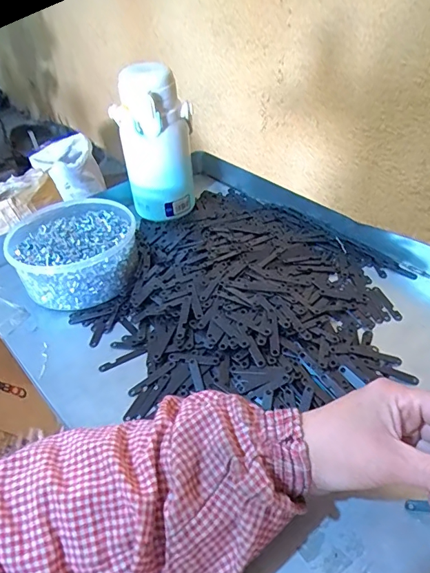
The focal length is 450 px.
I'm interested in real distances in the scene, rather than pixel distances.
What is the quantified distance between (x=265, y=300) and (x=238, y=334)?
52 millimetres

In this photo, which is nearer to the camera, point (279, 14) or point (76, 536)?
point (76, 536)

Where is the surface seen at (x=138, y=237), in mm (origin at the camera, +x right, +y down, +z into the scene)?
(-102, -65, 603)

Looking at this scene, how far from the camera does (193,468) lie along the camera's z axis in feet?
0.930

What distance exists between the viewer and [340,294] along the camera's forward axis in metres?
0.495

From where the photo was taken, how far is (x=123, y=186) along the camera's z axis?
648 mm

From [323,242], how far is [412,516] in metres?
0.333

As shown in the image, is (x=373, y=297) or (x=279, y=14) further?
(x=279, y=14)

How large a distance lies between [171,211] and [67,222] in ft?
0.482

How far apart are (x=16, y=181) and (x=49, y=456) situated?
135.5 centimetres

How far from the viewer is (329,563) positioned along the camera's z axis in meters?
0.303

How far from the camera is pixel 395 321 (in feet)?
1.542

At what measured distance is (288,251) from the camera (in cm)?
55.0

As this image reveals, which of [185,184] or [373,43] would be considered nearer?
[185,184]

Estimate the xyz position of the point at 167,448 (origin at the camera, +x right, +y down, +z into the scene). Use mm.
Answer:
(-31, 105, 293)

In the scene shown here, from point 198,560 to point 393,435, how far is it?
141 mm

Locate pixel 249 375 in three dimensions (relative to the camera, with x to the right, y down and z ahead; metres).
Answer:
(0.031, 0.082, 0.412)

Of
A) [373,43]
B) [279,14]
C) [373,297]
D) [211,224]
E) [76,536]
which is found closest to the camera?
[76,536]

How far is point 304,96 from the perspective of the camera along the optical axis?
1434 mm

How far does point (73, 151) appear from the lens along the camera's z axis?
7.348ft

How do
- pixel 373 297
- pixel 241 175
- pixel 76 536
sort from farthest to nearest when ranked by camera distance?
pixel 241 175, pixel 373 297, pixel 76 536

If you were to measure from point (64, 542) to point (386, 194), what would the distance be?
1364mm

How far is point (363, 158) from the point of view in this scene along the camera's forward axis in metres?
1.381
